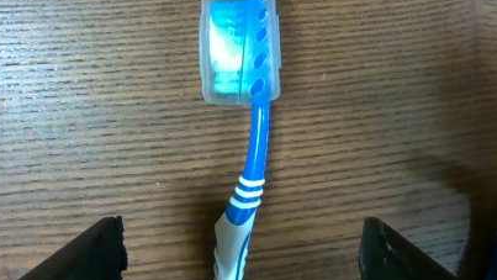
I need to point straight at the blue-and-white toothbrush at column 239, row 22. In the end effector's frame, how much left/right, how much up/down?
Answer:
left: 0.1 centimetres / up: 3.9 centimetres
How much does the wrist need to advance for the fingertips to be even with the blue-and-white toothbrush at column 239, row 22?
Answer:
4.8 centimetres
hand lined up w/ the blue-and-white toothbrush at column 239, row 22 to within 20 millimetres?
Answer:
no
